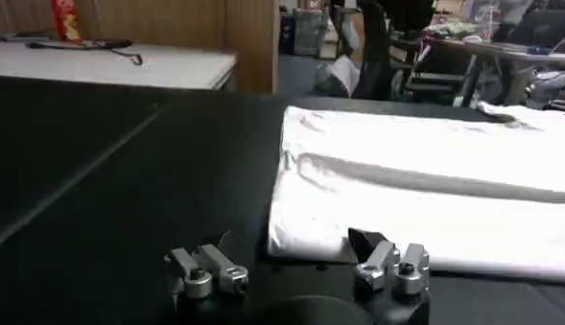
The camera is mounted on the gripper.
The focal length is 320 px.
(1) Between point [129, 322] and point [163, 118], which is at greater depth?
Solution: point [163, 118]
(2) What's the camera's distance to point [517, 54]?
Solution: 143.8cm
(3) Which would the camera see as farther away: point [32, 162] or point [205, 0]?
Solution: point [205, 0]
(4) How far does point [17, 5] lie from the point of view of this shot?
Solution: 133.2cm
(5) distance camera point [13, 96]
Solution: 51.2cm
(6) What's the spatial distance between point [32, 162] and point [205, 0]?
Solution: 113.2cm
